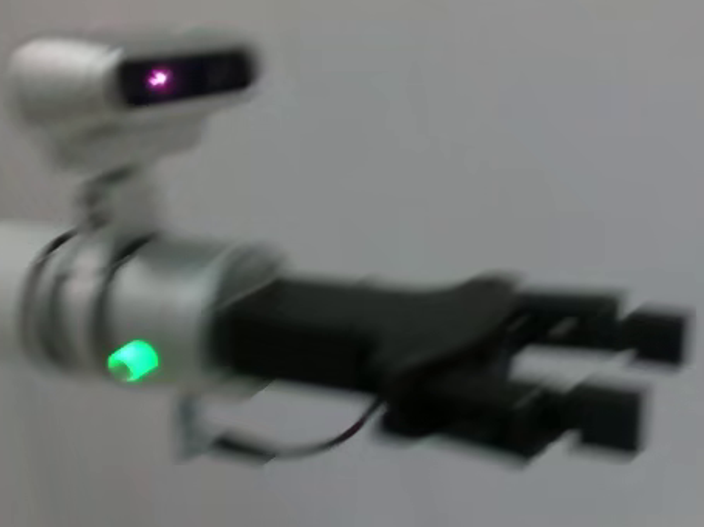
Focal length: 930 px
Question: Depth check: is the surface at [192, 499] in front of the surface at [616, 490] from the camera's point of view? True or false?
Answer: false

Question: camera to the surface at [271, 50] distance pls
In cm, please. Digits only.
Answer: 70.2

Question: Compare the depth of the surface at [93, 407] and the surface at [243, 486]; which is closer to the camera?
Answer: surface at [243, 486]

Question: Depth estimate for the surface at [574, 155], please. In cm, please. Digits only.
Answer: 55.3

Question: distance from camera to the surface at [150, 458] in cm? Digits only.
Answer: 99.1

Question: how far is it the surface at [243, 486] to the surface at [271, 50]
In cm, please. Digits only.
Answer: 41.3

Question: Estimate, in the real 3D scene, the distance from the surface at [192, 499] to the surface at [574, 155]. In cm, please. Digits only.
Answer: 57.9

